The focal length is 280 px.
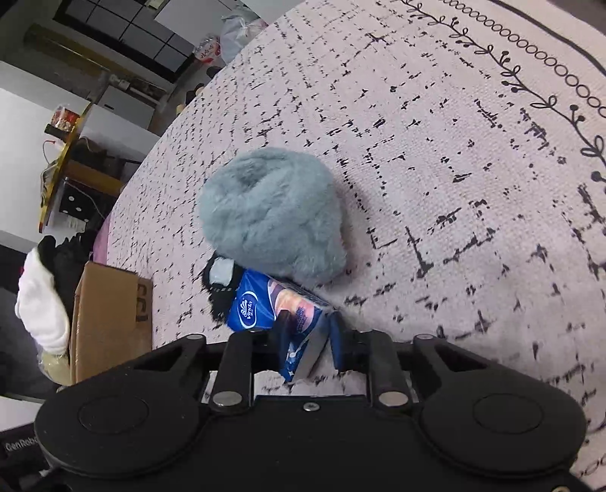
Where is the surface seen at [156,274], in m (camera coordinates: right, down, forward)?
(-0.198, 0.032, 0.324)

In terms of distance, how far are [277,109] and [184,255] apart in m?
0.189

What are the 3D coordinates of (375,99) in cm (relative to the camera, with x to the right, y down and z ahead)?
(5.0, -11.7, 19.3)

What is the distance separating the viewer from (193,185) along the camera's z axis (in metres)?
0.336

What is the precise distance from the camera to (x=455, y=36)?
157 millimetres

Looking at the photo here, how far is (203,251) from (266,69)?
0.249 m

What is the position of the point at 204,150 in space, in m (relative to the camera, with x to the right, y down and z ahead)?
(-0.144, -0.136, 0.348)

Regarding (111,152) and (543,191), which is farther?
(111,152)

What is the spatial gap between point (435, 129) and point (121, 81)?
3276mm

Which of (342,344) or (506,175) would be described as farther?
(506,175)

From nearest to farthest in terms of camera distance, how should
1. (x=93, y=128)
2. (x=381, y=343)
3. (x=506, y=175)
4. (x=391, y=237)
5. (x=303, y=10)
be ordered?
(x=381, y=343) < (x=506, y=175) < (x=391, y=237) < (x=303, y=10) < (x=93, y=128)

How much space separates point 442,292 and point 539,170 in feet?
0.279

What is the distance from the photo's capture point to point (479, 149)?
133 millimetres

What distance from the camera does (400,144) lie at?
17.0 cm

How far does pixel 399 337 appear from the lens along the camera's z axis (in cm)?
13.7

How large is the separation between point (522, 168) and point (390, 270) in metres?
0.095

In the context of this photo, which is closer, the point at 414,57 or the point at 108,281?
the point at 414,57

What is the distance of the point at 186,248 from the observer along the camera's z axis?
0.298 metres

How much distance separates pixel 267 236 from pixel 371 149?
9.8cm

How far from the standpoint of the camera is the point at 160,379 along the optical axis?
0.193ft

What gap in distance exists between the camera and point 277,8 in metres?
0.947

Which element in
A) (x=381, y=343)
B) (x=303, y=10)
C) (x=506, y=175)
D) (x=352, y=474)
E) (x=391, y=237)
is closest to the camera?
(x=352, y=474)

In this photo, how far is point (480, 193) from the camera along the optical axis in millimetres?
129
